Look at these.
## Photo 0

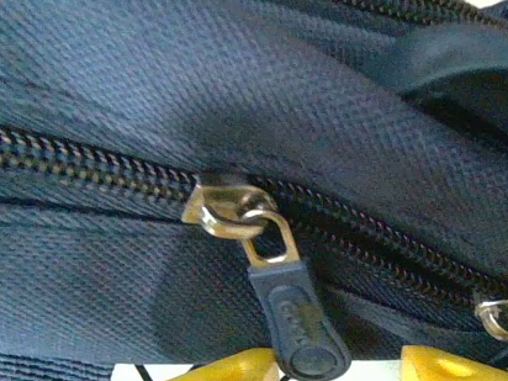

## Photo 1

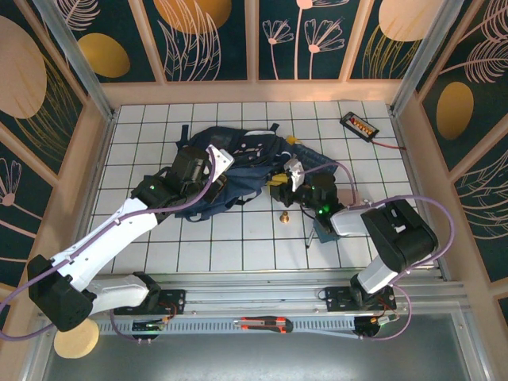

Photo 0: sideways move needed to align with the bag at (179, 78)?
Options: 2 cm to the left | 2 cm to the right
2 cm to the left
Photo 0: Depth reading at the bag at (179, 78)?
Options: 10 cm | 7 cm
7 cm
